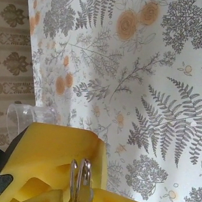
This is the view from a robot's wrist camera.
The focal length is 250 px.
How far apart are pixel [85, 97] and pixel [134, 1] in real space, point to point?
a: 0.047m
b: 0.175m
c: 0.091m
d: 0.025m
b
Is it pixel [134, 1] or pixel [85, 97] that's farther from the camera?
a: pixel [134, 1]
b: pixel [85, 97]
b
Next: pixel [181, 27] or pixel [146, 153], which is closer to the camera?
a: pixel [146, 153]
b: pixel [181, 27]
b
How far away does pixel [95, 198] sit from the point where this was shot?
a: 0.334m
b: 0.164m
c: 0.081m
c
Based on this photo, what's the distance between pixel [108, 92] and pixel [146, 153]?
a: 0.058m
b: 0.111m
b
